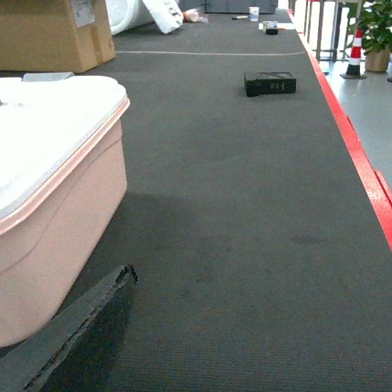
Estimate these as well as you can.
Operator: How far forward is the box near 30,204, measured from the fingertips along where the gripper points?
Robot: 14.2 cm
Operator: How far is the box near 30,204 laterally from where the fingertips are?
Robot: 16.7 cm to the left
